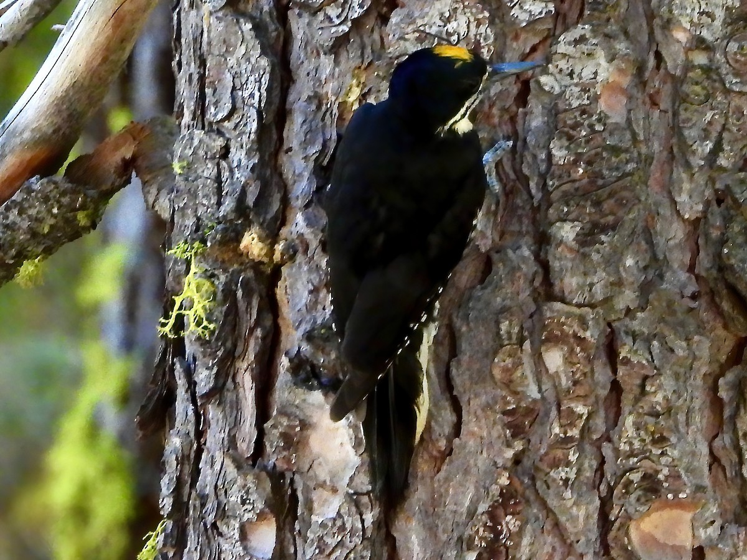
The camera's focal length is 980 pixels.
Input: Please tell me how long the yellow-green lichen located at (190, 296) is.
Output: Maybe 4.3 centimetres.
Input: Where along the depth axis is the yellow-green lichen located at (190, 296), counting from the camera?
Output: That's 46.6 centimetres.
